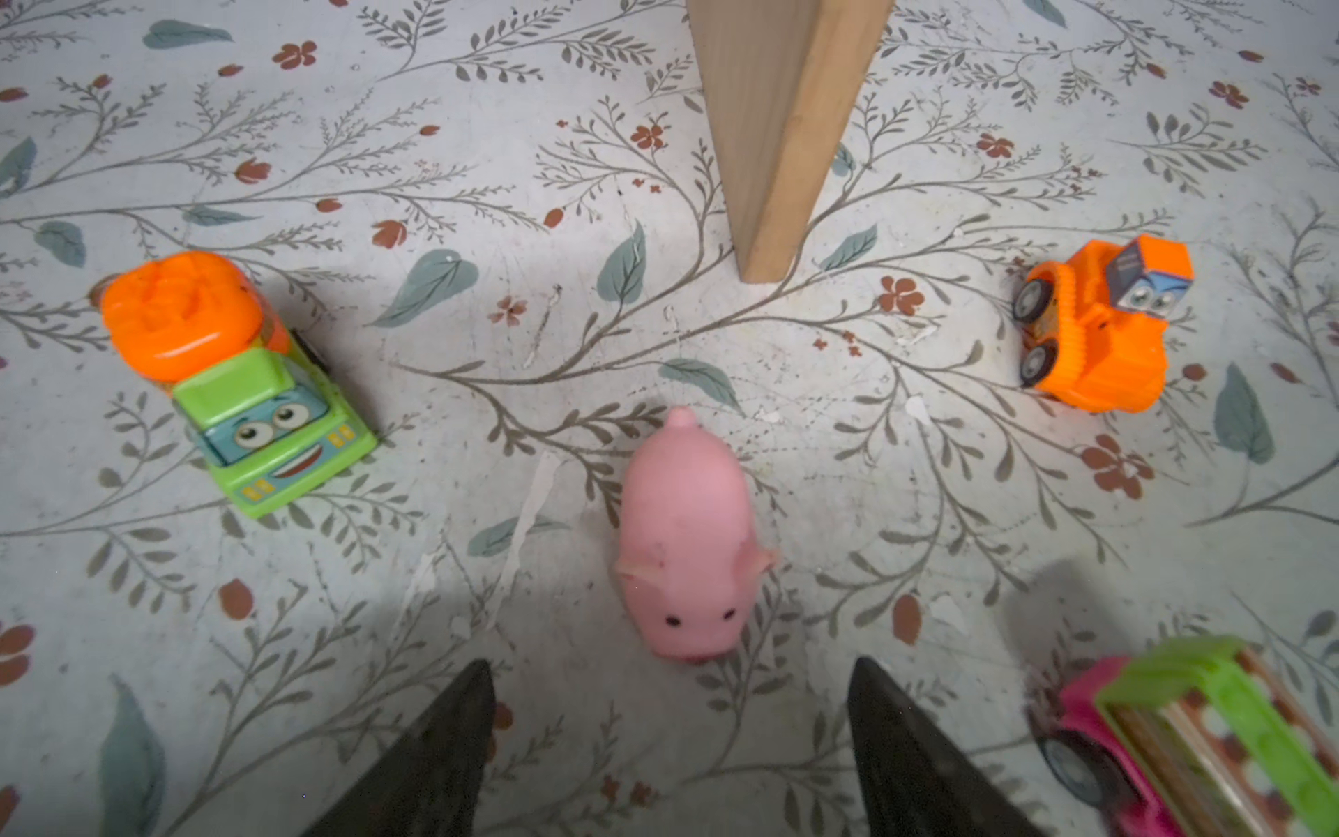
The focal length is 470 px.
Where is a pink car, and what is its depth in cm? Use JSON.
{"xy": [1090, 762], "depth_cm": 9.5}
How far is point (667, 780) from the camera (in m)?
0.099
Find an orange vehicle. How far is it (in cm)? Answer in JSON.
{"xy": [1095, 306], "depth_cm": 12.8}
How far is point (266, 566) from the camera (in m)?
0.111
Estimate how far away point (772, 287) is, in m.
0.153
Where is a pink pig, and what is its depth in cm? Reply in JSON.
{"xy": [690, 565], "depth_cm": 9.2}
